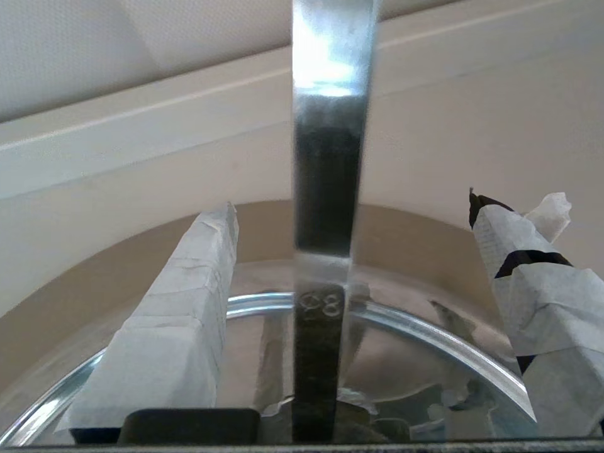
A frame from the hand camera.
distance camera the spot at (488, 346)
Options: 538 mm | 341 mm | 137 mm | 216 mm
137 mm

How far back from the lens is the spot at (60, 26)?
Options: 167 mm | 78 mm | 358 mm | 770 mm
167 mm

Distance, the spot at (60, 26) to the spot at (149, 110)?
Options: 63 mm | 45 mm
45 mm

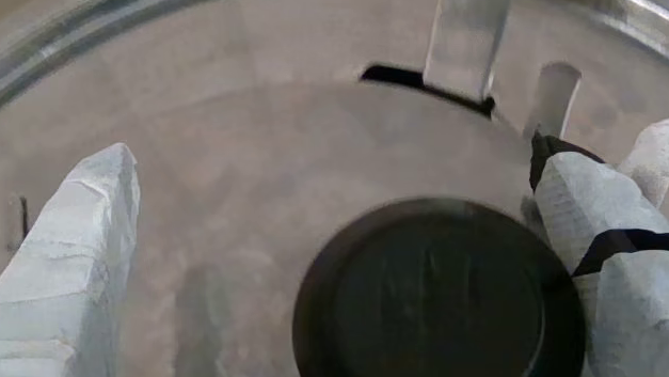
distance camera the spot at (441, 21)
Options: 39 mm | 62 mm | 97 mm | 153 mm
153 mm

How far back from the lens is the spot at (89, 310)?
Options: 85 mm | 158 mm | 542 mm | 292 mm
85 mm

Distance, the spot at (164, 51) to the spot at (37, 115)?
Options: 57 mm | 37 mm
37 mm

